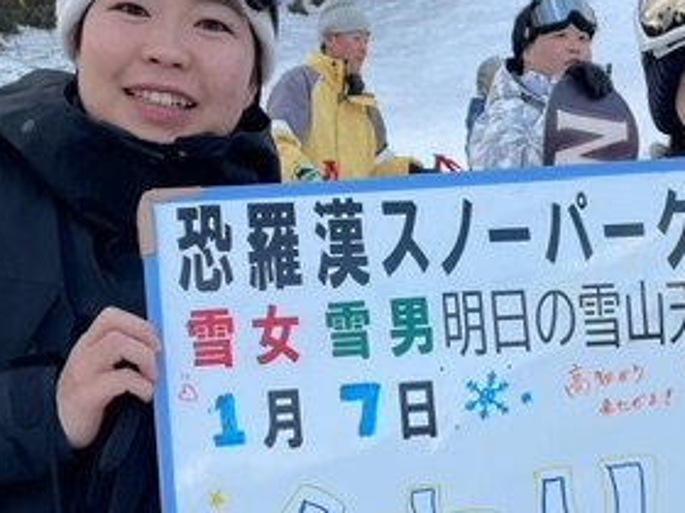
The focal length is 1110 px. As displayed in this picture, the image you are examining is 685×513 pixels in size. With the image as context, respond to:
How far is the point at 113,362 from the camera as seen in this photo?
4.64ft

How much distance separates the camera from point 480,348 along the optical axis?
157 centimetres

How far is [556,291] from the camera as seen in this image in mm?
1604

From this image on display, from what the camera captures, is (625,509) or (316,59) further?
(316,59)

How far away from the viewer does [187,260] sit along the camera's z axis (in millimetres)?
1487

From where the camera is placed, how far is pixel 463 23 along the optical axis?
29.7m

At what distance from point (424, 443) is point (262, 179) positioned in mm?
545

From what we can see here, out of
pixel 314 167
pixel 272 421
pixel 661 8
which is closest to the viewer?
pixel 272 421

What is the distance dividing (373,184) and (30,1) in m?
29.1

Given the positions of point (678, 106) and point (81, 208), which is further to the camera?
point (678, 106)

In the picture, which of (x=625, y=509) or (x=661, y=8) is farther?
(x=661, y=8)

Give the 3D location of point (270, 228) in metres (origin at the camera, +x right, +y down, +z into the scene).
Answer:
(-0.10, -0.04, 1.52)

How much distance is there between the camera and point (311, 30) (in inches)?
1125

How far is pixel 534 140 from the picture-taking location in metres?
4.36

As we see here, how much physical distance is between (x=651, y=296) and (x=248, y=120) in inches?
28.3

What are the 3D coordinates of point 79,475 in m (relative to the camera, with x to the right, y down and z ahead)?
(-0.36, 0.30, 1.51)

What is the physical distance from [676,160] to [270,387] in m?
0.68

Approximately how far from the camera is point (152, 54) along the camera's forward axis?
169 centimetres

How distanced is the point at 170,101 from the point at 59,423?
539mm

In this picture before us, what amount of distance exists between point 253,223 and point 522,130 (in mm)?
3088

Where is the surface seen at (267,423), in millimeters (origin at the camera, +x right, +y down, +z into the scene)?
(-100, 226, 1488)

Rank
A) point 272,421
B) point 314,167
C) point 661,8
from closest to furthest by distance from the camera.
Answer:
point 272,421, point 661,8, point 314,167

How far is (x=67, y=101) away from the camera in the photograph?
1.71 meters
